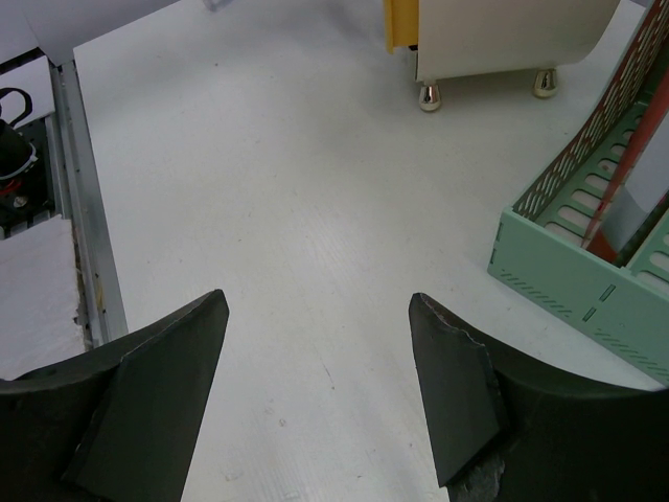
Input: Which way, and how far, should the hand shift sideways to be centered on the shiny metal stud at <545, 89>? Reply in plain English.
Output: 23.3 cm right, roughly.
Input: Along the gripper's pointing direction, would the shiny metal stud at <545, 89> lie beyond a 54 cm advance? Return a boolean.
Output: false
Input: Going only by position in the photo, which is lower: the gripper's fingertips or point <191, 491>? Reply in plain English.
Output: Point <191, 491> is lower in the photo.
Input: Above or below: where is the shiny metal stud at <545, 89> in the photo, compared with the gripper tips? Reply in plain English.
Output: In the photo, the shiny metal stud at <545, 89> is above the gripper tips.
